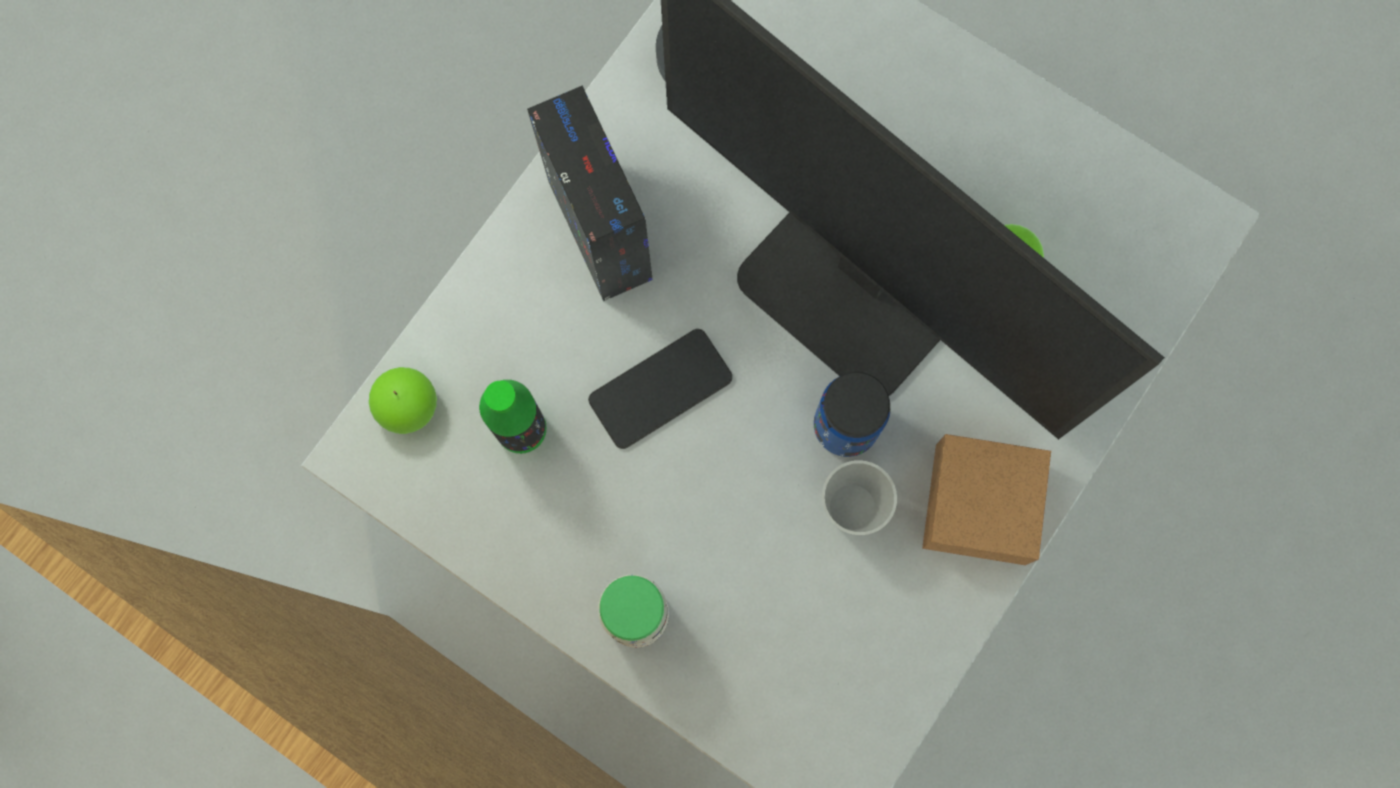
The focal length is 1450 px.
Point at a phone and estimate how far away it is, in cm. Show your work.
Location: (660, 388)
Edge pixels: (602, 424), (718, 352)
Size in the image = √((718 − 602)² + (424 − 352)²) = 137 px
Real size ≈ 14.9 cm
Depth = focal length × real size / size in the image = 1450 × 14.9 / 137 = 157.7 cm
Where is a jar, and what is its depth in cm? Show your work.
Location: (633, 610)
Edge pixels: (621, 576), (644, 645)
Size in the image = √((644 − 621)² + (645 − 576)²) = 73 px
Real size ≈ 7.1 cm
Depth = focal length × real size / size in the image = 1450 × 7.1 / 73 = 141.0 cm
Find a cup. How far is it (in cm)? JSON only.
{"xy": [859, 497], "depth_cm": 155.0}
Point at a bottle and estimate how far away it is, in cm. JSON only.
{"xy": [513, 416], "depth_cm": 142.9}
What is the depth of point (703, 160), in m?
1.635
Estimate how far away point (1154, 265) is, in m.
1.608
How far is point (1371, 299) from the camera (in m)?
2.514
